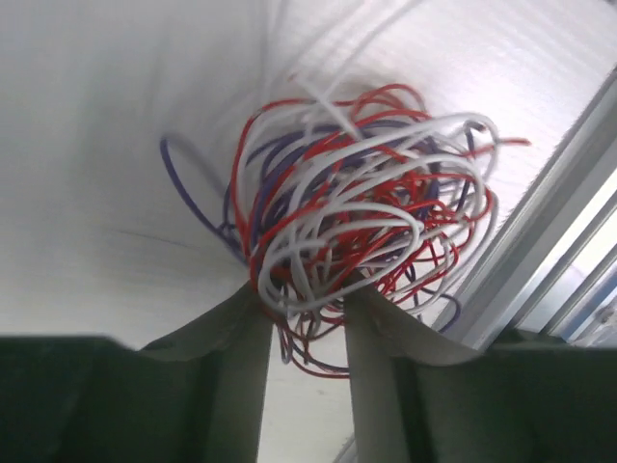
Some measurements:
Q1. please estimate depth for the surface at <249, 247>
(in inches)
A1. 5.0

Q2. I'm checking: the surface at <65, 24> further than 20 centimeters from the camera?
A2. No.

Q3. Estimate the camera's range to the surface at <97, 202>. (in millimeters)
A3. 126

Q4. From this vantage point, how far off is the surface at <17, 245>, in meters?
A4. 0.127

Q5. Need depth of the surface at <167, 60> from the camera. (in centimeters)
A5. 11.0

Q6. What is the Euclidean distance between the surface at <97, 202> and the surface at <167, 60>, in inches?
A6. 2.1

